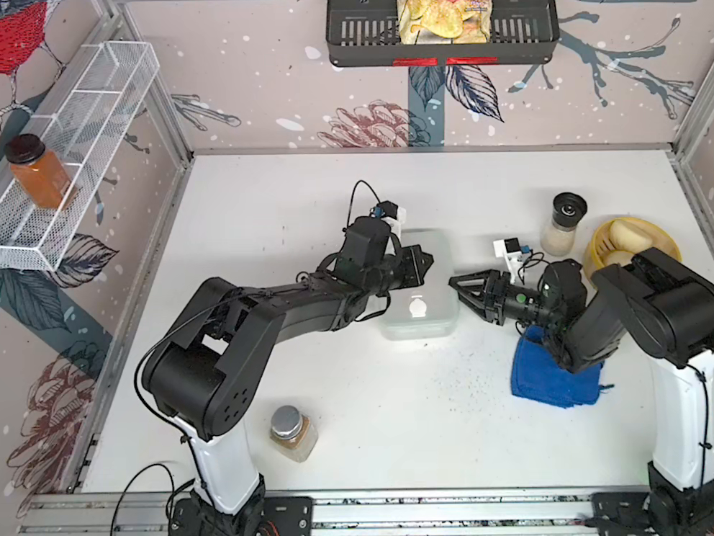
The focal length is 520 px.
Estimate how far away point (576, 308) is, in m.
0.81
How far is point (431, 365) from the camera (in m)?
0.91
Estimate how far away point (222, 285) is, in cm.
54.3
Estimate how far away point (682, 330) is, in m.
0.56
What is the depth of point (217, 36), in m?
1.06
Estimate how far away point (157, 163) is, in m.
1.18
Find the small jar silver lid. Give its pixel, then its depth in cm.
(287, 422), 74.0 cm
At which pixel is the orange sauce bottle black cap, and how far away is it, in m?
(37, 173), 0.673 m
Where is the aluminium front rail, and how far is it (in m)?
(130, 524), 0.761 m
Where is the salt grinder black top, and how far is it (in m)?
(569, 209), 0.977 m
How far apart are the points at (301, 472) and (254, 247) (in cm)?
44.0
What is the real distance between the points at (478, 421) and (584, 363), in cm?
20.3
